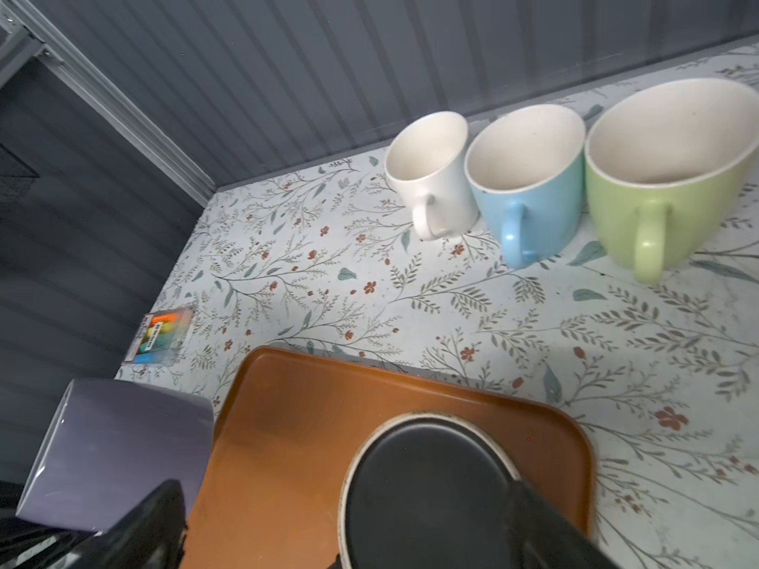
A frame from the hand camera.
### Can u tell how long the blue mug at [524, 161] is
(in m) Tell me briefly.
0.113 m.

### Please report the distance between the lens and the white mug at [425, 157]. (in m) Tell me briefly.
It's 0.363 m away.

